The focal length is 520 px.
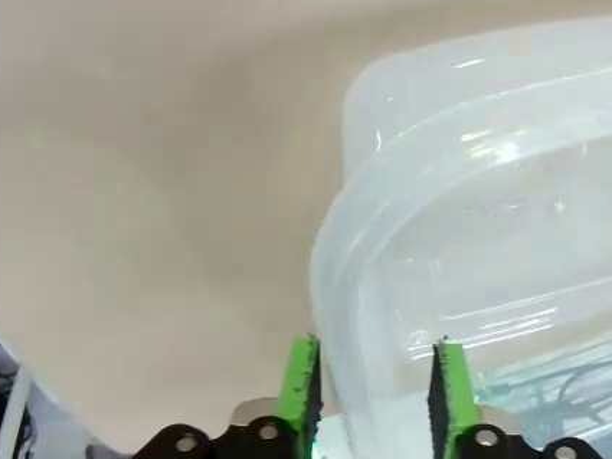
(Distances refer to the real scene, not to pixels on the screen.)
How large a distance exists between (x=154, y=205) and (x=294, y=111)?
65 millimetres

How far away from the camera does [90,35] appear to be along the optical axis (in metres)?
0.155

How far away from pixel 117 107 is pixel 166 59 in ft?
0.081

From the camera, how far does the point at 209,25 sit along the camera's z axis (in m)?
0.159

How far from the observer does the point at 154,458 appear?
0.325 ft

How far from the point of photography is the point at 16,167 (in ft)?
0.590

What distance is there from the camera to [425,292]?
23.6 cm

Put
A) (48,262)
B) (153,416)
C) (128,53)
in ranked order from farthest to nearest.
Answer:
1. (153,416)
2. (48,262)
3. (128,53)

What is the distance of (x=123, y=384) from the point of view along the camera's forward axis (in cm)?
25.7

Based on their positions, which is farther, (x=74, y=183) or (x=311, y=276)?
(x=311, y=276)

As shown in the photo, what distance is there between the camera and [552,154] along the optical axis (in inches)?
7.77

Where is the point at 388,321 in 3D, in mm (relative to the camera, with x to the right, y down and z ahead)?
(38, 43, 242)

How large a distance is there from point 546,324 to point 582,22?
158 mm

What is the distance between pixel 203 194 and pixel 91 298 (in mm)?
76

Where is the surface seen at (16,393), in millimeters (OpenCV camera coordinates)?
(-926, 505, 1424)

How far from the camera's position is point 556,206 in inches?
8.40

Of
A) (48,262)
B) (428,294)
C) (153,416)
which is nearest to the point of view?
(48,262)

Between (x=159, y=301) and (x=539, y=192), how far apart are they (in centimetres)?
17.3

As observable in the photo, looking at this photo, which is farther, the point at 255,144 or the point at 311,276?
the point at 311,276

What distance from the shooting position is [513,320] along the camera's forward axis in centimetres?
24.9

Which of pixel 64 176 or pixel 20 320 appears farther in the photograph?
pixel 20 320

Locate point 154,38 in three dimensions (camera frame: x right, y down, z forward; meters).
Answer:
(-0.050, -0.063, 0.159)
